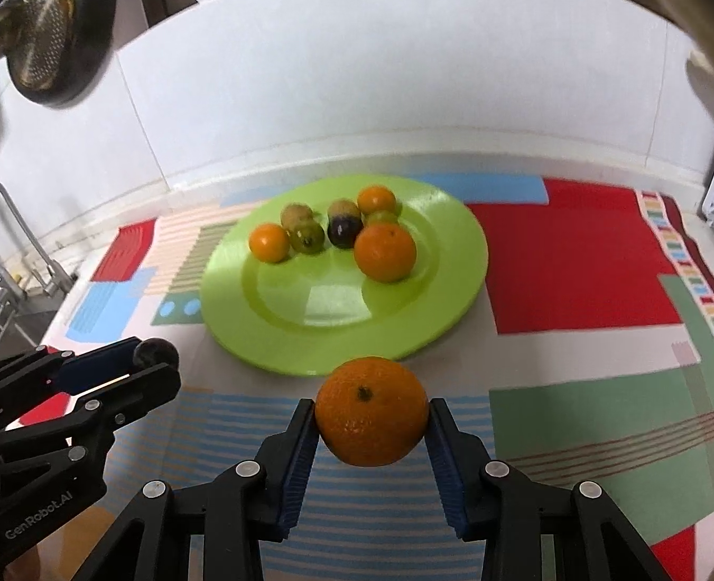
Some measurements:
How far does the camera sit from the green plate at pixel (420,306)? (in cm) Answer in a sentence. It's 19.5 cm away.
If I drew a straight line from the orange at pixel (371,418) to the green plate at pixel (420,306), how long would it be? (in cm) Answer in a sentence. I get 11.4 cm.
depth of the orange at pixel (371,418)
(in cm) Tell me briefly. About 9.0 cm.
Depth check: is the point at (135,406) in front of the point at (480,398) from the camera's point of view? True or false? True
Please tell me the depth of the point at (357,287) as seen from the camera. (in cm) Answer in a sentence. It's roughly 22.7 cm from the lens.
